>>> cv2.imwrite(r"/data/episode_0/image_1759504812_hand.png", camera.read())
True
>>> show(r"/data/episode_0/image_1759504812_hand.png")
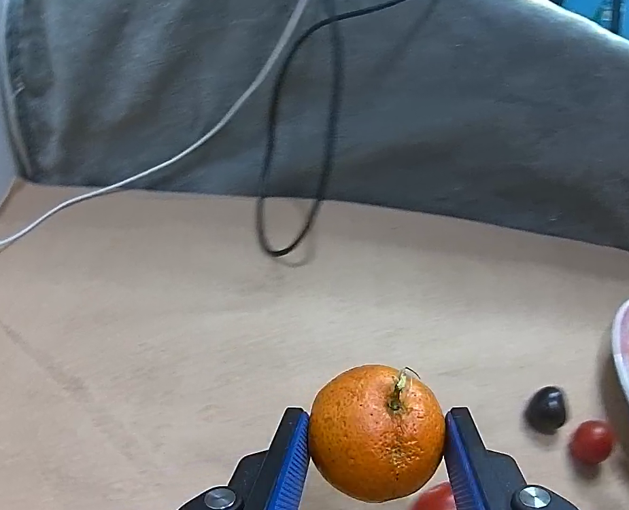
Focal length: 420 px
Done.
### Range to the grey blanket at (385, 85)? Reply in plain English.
I'd say 26.2 cm.

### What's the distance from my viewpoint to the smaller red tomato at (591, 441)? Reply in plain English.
About 16.3 cm from the camera.

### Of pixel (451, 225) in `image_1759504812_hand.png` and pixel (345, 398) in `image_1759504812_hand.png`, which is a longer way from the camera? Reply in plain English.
Pixel (451, 225) in `image_1759504812_hand.png`.

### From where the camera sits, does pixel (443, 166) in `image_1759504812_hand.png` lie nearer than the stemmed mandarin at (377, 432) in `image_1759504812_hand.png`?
no

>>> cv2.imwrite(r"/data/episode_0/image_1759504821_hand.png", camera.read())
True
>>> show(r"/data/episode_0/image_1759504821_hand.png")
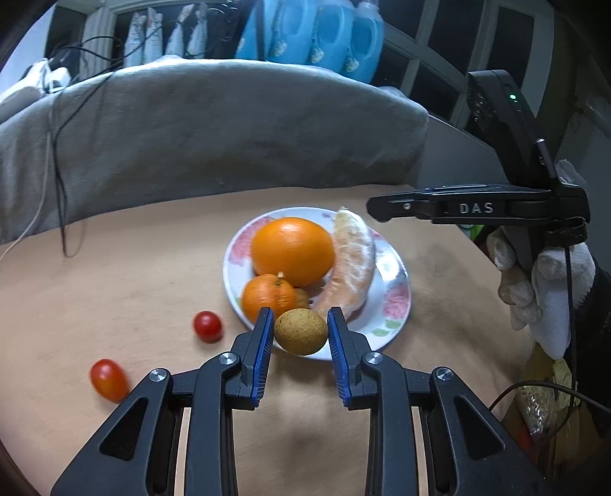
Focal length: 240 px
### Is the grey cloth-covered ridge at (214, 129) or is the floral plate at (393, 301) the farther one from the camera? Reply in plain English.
The farther one is the grey cloth-covered ridge.

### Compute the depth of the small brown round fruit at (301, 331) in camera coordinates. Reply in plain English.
I'd say 11.0 cm.

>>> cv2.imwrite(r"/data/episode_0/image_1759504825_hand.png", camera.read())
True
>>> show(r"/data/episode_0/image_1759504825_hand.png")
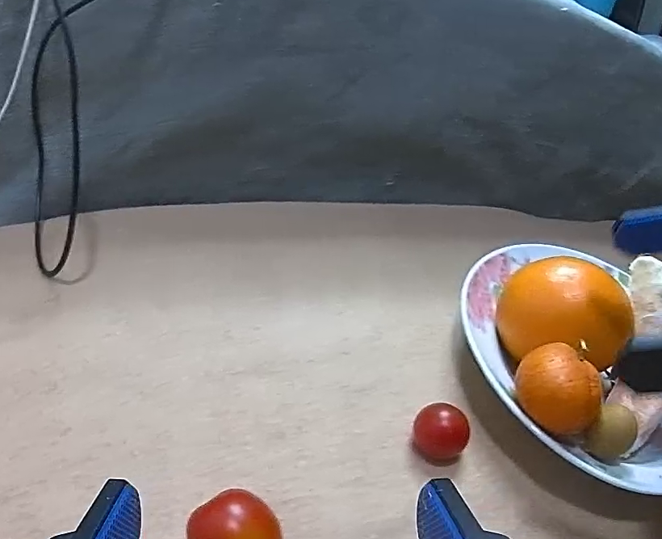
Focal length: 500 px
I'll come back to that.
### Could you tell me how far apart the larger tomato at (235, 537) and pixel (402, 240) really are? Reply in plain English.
Best guess: 23.8 cm.

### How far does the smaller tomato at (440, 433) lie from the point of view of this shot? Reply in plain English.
It's 19.4 cm away.

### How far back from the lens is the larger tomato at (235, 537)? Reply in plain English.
Maybe 13.6 cm.

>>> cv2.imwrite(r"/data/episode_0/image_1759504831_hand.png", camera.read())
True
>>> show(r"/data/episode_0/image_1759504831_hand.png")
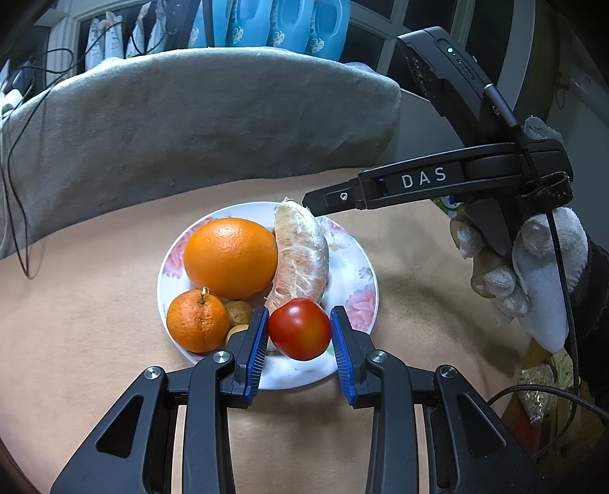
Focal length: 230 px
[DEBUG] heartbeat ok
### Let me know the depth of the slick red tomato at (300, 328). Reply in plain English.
10.5 cm from the camera.

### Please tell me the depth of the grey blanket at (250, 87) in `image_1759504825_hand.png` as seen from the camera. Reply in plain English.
I'd estimate 29.2 cm.

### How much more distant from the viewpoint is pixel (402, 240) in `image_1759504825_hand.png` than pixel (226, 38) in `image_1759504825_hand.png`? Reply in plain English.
About 6.7 cm.

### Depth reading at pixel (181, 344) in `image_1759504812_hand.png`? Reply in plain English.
Approximately 20.9 cm.

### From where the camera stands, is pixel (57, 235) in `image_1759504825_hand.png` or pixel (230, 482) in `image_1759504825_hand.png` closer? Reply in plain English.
Looks like pixel (230, 482) in `image_1759504825_hand.png`.

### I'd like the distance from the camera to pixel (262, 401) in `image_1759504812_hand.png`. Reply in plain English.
Maybe 19.0 cm.

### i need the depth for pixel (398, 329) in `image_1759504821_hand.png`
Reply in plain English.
17.8 cm or so.

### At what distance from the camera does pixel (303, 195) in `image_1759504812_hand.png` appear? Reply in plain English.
I'd estimate 31.9 cm.

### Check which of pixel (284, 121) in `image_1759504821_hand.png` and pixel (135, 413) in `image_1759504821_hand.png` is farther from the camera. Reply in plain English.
Pixel (284, 121) in `image_1759504821_hand.png` is further.

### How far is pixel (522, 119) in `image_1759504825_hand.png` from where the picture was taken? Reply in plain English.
That's 35.5 cm.

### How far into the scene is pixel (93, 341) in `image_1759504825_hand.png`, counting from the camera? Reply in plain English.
Its depth is about 21.9 cm.

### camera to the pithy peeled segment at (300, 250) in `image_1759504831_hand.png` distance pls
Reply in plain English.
Approximately 15.4 cm.

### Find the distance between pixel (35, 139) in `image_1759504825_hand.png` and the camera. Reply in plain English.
Pixel (35, 139) in `image_1759504825_hand.png` sits about 26.8 cm away.

